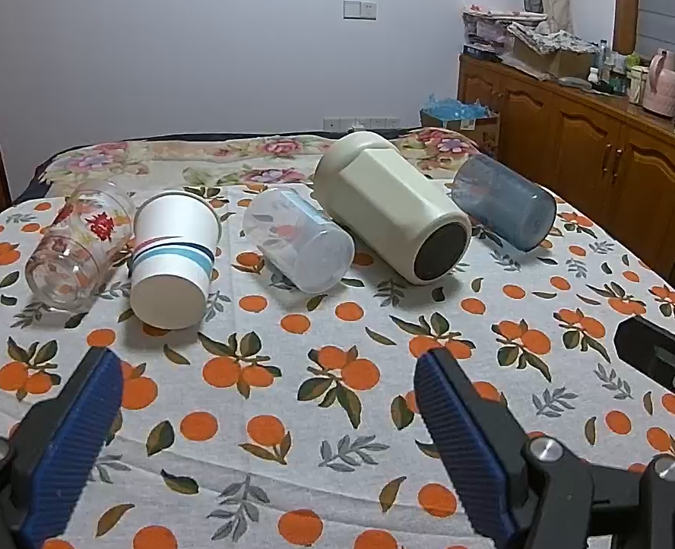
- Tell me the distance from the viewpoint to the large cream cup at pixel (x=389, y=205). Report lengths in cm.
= 35.9
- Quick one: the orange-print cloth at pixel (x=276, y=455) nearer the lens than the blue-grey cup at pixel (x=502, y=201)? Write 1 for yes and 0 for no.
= 1
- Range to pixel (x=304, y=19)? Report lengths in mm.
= 1985
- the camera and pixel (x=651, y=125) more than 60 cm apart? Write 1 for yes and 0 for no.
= 1
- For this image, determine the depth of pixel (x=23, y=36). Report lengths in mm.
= 1607
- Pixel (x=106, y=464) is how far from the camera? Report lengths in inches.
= 8.2
